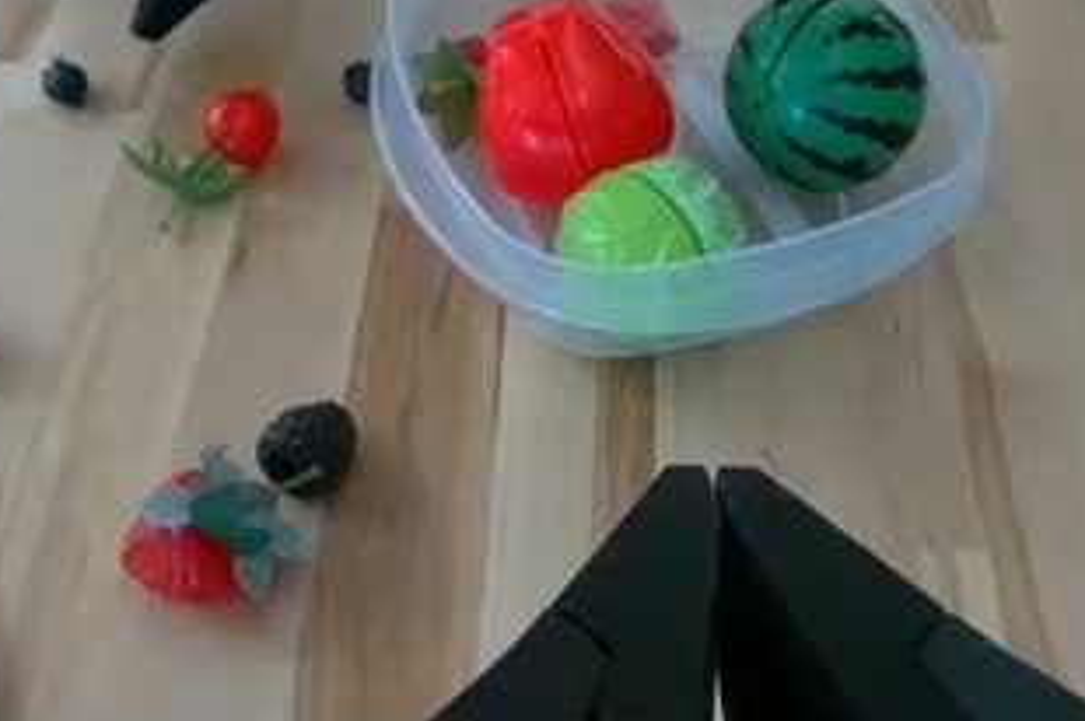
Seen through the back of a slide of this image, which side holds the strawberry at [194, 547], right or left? Right.
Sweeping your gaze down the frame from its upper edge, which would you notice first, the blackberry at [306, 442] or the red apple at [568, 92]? The red apple.
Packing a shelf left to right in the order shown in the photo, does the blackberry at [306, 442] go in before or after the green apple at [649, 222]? Before.
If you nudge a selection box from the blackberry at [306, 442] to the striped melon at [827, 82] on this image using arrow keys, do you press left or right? Right.
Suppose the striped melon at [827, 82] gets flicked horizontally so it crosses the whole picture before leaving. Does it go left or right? Left.
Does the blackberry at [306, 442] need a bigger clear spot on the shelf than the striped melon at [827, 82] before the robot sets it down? No.
